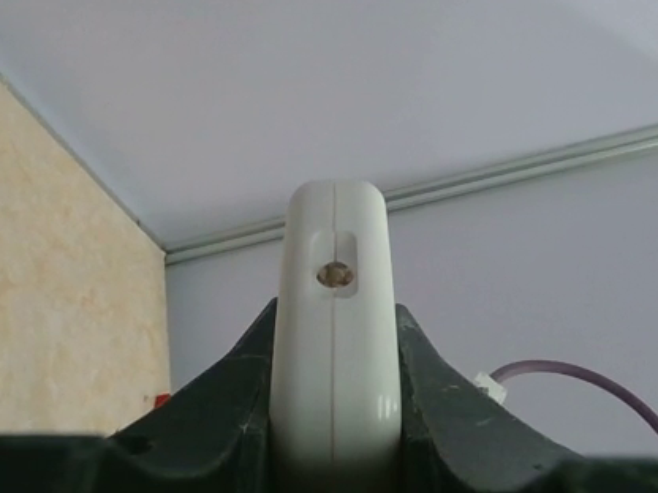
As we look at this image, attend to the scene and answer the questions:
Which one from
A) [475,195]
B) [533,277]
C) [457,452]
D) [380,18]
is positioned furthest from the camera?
[475,195]

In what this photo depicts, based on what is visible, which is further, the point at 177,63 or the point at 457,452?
the point at 177,63

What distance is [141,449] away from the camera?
0.073 metres

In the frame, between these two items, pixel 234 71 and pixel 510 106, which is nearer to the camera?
pixel 234 71

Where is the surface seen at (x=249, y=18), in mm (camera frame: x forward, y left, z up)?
(729, 86, 246)

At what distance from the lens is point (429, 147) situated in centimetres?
100.0

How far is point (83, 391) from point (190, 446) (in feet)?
2.303

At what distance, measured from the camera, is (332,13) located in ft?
2.440

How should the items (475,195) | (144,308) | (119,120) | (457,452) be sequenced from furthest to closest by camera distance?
(475,195), (144,308), (119,120), (457,452)

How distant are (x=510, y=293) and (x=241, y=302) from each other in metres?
0.408

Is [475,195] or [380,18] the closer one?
[380,18]

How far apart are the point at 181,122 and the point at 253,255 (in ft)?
1.016

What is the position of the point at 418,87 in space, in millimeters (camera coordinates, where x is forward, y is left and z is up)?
(877, -115, 205)

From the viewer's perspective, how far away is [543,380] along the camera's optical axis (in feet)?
3.041

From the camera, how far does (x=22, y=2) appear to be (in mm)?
660

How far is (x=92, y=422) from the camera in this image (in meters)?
0.727

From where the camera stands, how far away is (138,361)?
87.8 cm

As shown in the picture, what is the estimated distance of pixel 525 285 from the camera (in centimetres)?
99.6

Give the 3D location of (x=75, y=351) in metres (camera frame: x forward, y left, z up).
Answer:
(0.725, 0.268, -0.111)

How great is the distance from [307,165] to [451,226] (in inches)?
9.77

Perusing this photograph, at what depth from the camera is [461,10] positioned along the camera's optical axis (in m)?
0.772

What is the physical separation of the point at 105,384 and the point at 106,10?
1.329 feet

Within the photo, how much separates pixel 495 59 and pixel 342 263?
2.671 ft
